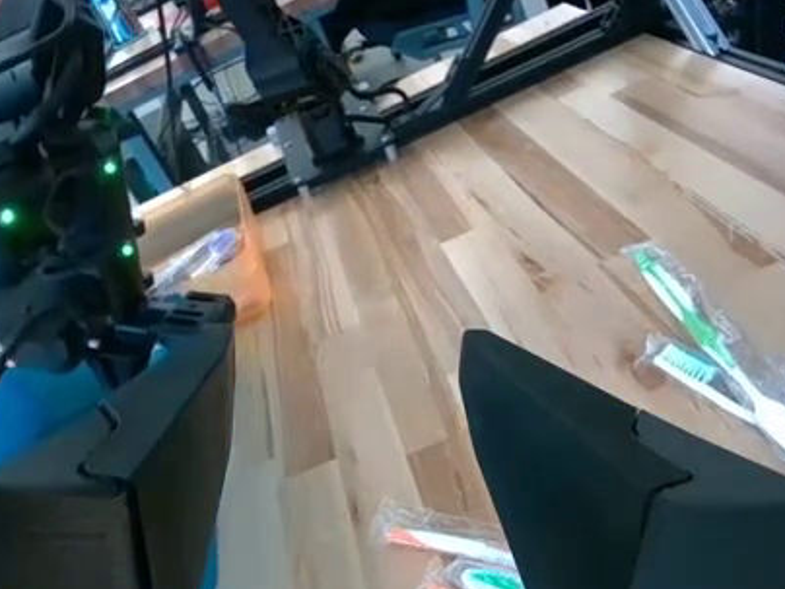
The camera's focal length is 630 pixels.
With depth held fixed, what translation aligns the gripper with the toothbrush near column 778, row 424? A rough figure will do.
right 224 mm, down 127 mm
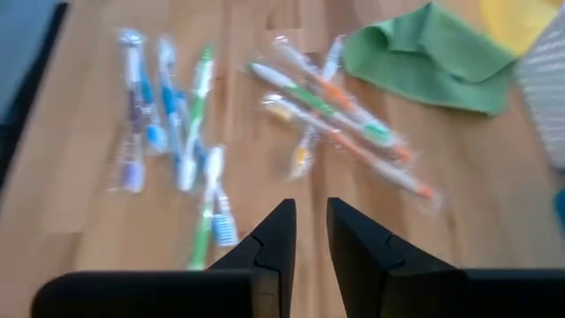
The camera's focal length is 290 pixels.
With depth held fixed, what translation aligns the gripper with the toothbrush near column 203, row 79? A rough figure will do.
left 107 mm, up 27 mm
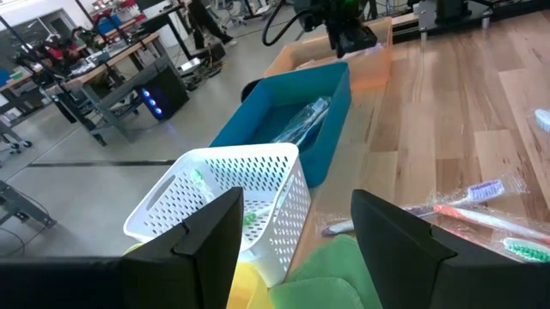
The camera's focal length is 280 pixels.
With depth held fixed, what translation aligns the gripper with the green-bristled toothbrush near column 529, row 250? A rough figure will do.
right 192 mm, down 90 mm
